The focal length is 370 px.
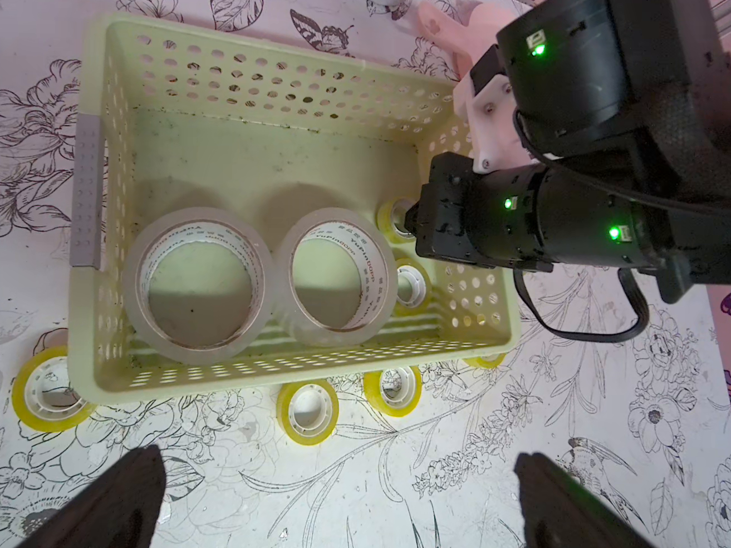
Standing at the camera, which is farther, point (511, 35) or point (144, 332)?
point (144, 332)

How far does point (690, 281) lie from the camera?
0.159 m

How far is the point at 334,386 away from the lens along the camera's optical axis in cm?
31.7

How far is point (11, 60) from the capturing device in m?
0.250

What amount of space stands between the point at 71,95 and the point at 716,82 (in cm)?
37.9

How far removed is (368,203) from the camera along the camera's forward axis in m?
0.357

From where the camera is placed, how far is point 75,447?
23.5cm

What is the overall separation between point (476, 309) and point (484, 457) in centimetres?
14.2

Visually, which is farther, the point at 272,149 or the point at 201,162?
the point at 272,149

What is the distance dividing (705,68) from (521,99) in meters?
0.062

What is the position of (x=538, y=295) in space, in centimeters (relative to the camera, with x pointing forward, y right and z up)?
(43.6, 19.1, -2.1)

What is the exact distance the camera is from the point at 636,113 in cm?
14.5

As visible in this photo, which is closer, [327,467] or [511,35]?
[511,35]

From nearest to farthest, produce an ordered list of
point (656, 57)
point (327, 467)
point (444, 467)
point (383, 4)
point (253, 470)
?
1. point (656, 57)
2. point (253, 470)
3. point (327, 467)
4. point (444, 467)
5. point (383, 4)

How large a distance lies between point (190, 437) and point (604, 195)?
0.284 meters

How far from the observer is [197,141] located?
0.296 metres

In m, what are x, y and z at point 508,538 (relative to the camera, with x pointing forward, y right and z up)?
(0.365, 0.131, -0.229)

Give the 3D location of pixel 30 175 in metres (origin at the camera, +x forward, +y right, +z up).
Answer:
(0.245, -0.236, 0.065)

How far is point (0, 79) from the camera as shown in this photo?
24.5 centimetres

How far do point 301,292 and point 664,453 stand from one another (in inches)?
18.84

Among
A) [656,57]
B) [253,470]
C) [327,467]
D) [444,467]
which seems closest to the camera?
[656,57]

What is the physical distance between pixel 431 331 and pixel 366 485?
13.7 cm

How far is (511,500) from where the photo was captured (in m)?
0.374
